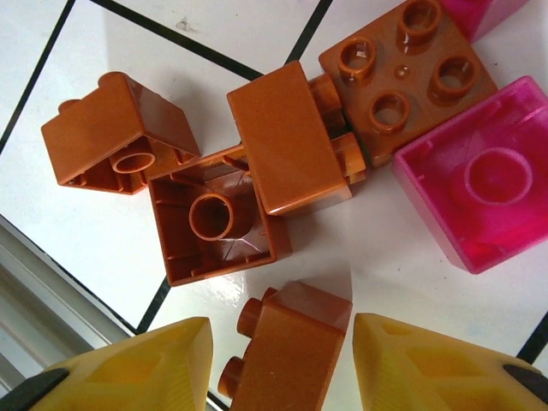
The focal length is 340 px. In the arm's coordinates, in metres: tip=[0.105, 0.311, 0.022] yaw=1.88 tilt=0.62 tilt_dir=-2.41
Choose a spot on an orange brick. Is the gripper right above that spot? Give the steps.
Orange brick: pixel (291, 347)
Where the gripper would land: (281, 333)
Offset right in the picture: about 0.007 m
Offset up in the picture: about 0.002 m
Picture right, in the arm's axes = (cos(yaw), sin(yaw)) = (cos(1.88), sin(1.88)) = (-0.304, 0.953)
Picture up, in the arm's axes = (-sin(yaw), cos(yaw)) = (-0.953, -0.304)
Move = offset right * picture right + offset up * picture up = 0.007 * (-0.304, 0.953) + 0.002 * (-0.953, -0.304) = (-0.004, 0.006) m
New position = tip + move = (0.105, 0.311) + (-0.004, 0.006) = (0.101, 0.317) m
Length of the move = sqrt((-0.004)^2 + 0.006^2) = 0.007 m
Lined up (within 0.02 m)? 0.007 < 0.02, so yes
